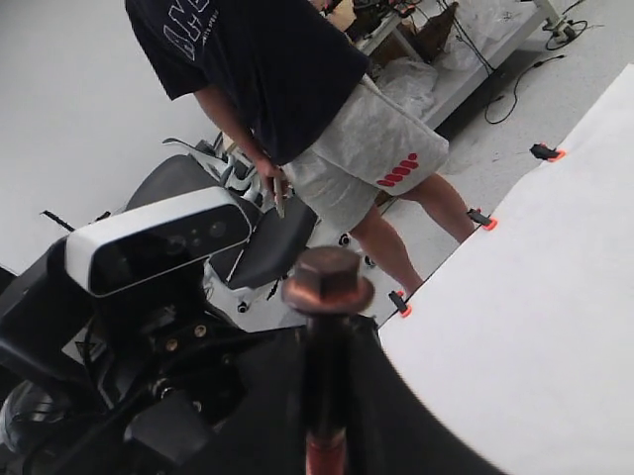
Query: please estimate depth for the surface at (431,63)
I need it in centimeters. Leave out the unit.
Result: 281.6
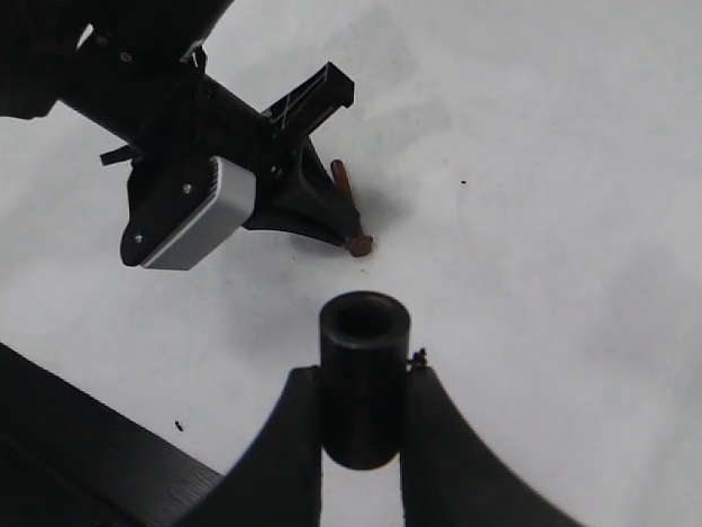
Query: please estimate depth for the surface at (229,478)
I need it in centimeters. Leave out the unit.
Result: 8.1
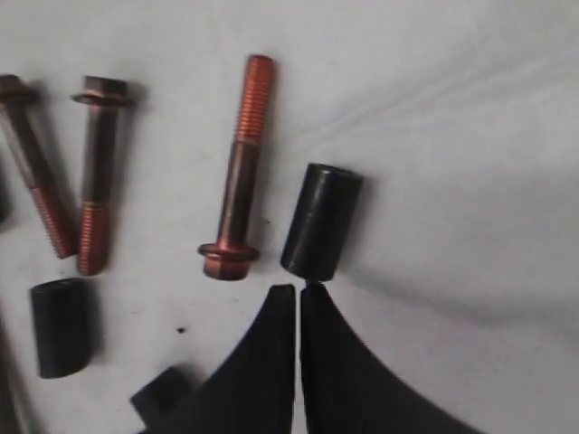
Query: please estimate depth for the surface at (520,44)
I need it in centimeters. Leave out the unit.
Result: 13.2
